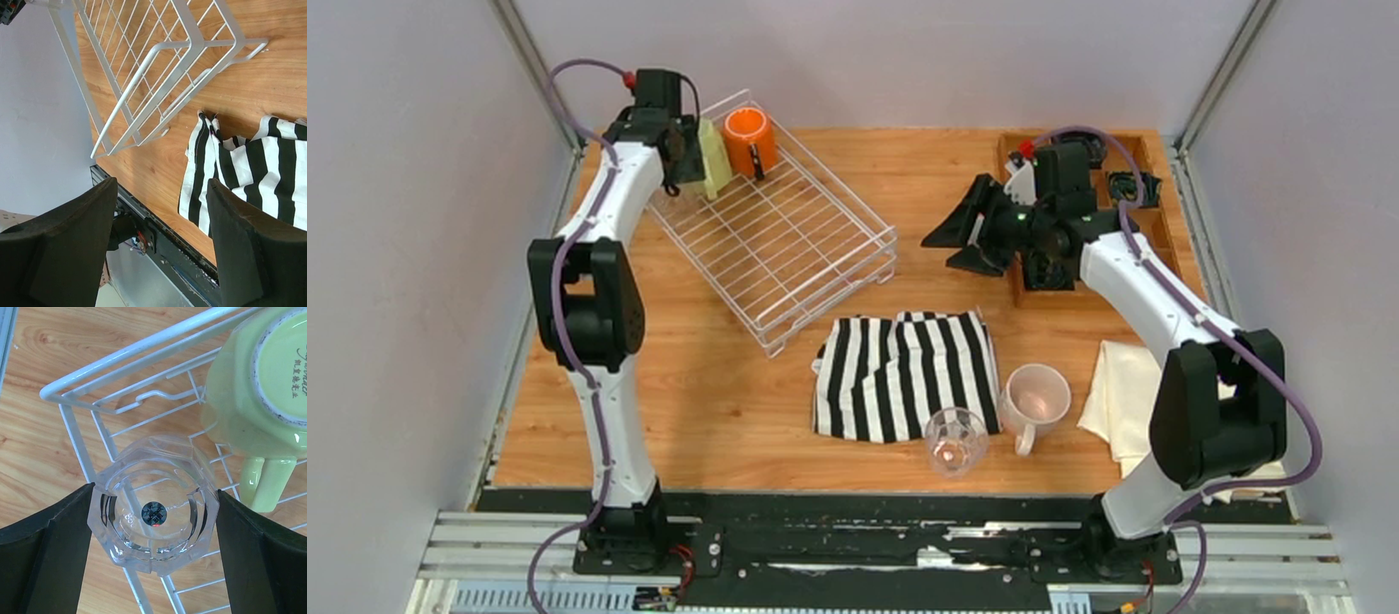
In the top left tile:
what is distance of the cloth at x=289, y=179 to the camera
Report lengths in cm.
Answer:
About 25.1 centimeters.
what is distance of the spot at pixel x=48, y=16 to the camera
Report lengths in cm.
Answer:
About 67.4 centimeters.
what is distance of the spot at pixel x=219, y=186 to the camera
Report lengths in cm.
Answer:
About 12.5 centimeters.
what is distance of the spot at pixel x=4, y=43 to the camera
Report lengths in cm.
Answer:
About 64.9 centimeters.
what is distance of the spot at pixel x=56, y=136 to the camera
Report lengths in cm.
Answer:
About 79.9 centimeters.
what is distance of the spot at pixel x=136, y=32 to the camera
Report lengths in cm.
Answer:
About 44.3 centimeters.
